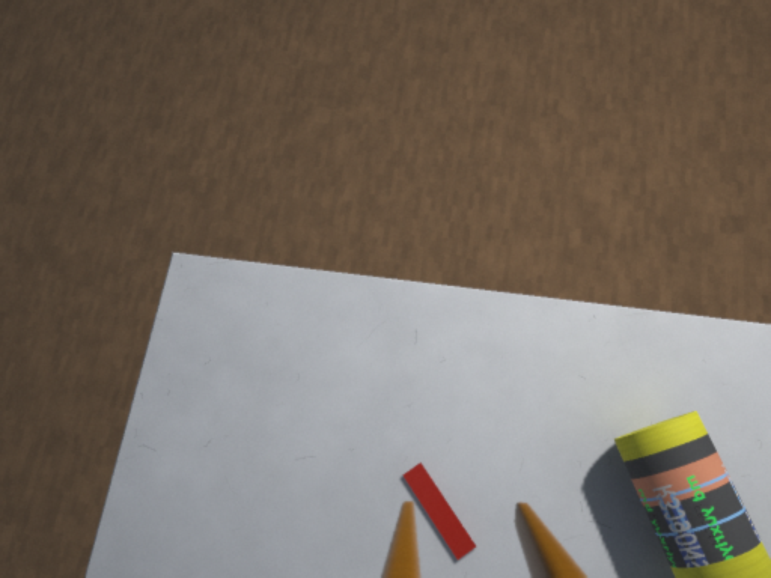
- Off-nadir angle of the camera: 18°
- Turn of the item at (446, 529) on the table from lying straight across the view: 56°
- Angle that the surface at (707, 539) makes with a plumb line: 70°
